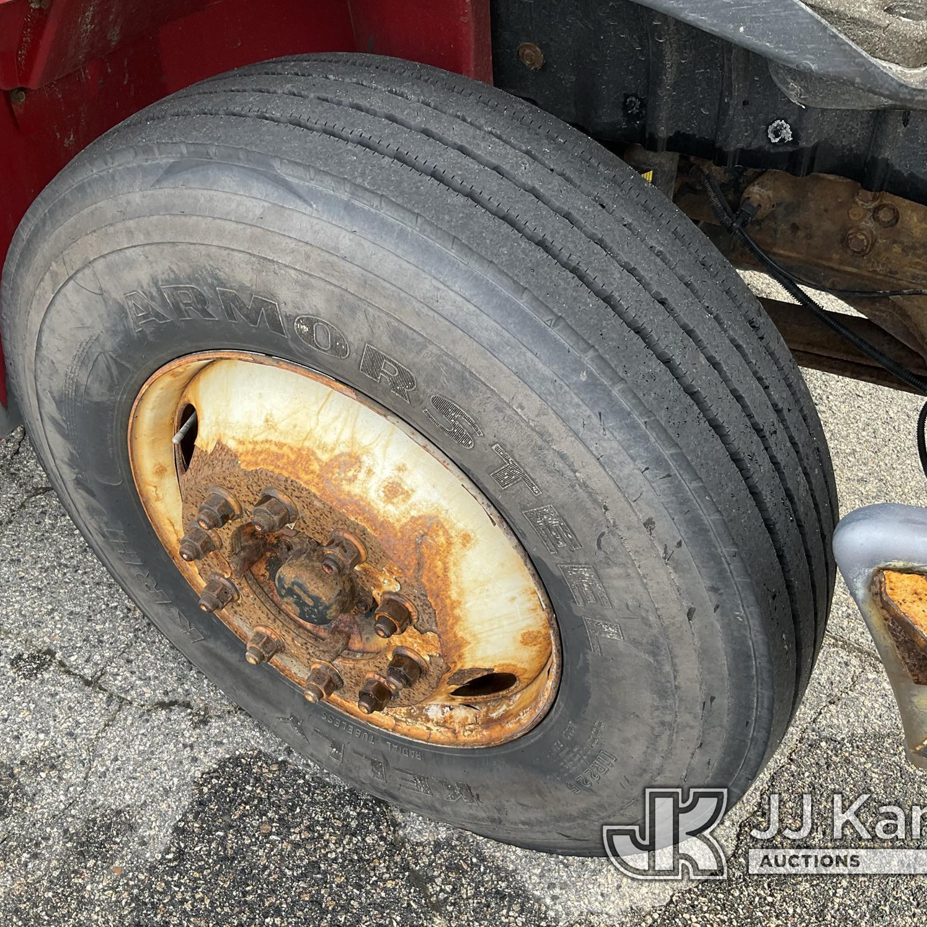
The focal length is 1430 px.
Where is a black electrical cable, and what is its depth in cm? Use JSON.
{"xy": [814, 306], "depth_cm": 207.7}
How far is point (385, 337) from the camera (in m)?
1.49
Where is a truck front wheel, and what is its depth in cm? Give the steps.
Location: (430, 439)
Edges: (82, 154), (783, 731)
Size in pixels = √((783 - 82)² + (731 - 154)²) = 908 px
Real size ≈ 101.3 cm
Distance from the camera = focal length × real size / size in pixels = 1430 × 101.3 / 908 = 159.5 cm
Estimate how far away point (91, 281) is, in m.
1.65
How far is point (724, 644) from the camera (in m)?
1.53
